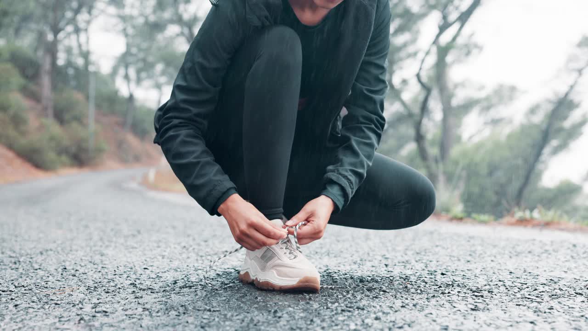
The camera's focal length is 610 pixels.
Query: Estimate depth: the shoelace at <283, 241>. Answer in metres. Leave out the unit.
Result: 1.508
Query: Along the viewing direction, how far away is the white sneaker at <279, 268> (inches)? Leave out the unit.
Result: 58.4
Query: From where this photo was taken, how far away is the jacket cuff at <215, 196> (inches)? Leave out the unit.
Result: 54.2
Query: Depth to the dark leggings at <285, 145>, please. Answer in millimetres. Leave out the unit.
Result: 1485
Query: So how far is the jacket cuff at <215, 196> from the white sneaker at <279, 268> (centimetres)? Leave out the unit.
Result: 25.2
